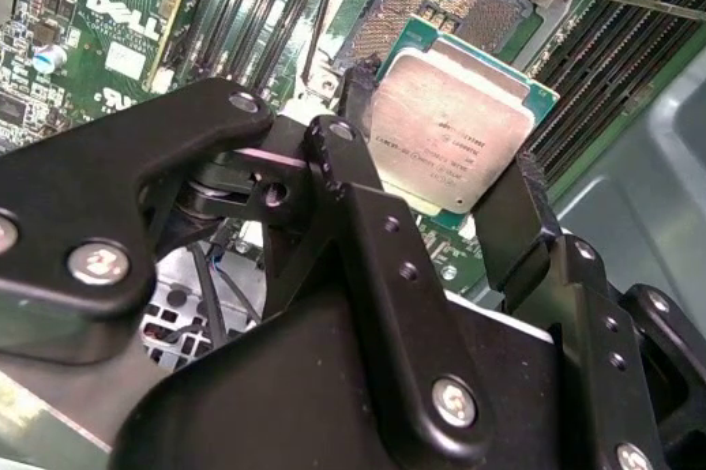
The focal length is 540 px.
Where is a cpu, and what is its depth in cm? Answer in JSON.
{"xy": [451, 124], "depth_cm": 14.5}
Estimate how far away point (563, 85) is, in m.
0.205
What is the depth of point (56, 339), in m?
0.058
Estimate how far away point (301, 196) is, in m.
0.111
